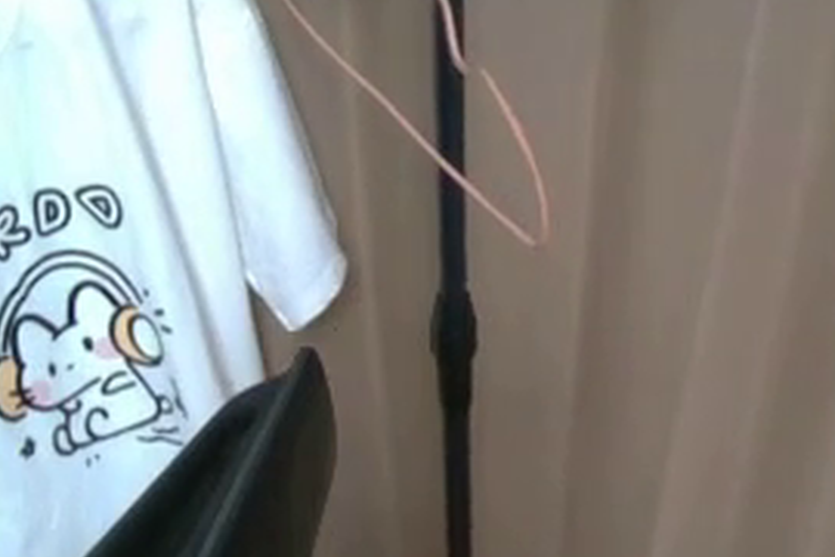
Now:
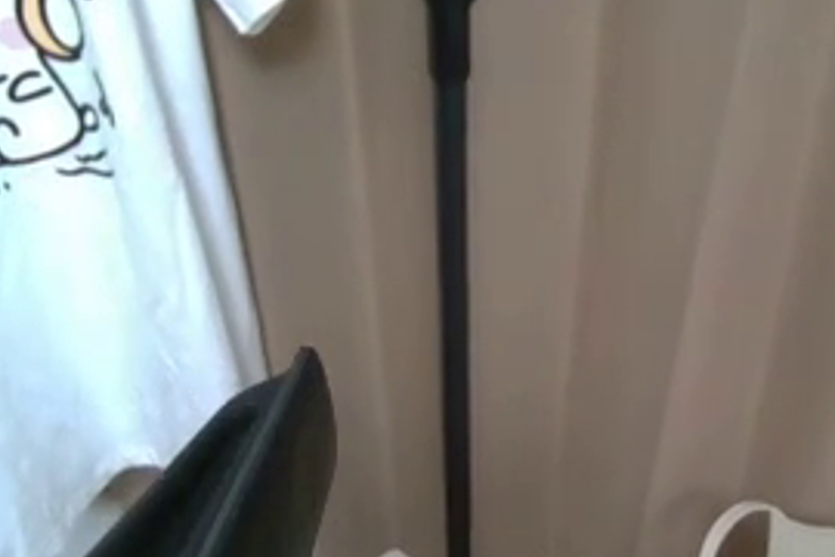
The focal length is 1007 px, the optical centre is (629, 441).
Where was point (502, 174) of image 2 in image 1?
[504, 401]
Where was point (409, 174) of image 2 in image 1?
[424, 398]
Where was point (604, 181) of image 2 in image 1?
[591, 398]
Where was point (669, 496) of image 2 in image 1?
out of view
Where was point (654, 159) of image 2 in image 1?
[633, 390]
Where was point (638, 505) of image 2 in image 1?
out of view
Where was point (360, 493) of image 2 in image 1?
out of view
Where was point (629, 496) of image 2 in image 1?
out of view
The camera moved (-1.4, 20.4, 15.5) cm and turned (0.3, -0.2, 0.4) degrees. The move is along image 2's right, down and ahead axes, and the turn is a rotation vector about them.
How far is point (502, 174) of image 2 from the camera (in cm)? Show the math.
In image 1: (504, 401)
Lens distortion: small
With the camera's turn undone = (504, 401) rotated by (-0.3, 0.2, -0.4) degrees = (507, 407)
Parallax in y = 407 - 174 = 233 px
Pixels from centre = 407 - 441 = -34 px
Depth = (focal length * move down - pixels from centre * move ahead) / parallax = (1007 * 20.4 - (-34) * 15.5) / 233 = (20542.8 - (-527)) / 233 = 21069.8 / 233 = 90.4 cm
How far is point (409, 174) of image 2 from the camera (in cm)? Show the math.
In image 1: (424, 398)
Lens distortion: small
With the camera's turn undone = (424, 398) rotated by (-0.3, 0.2, -0.4) degrees = (427, 405)
Parallax in y = 405 - 174 = 231 px
Pixels from centre = 405 - 441 = -36 px
Depth = (focal length * move down - pixels from centre * move ahead) / parallax = (1007 * 20.4 - (-36) * 15.5) / 231 = (20542.8 - (-558)) / 231 = 21100.8 / 231 = 91.3 cm
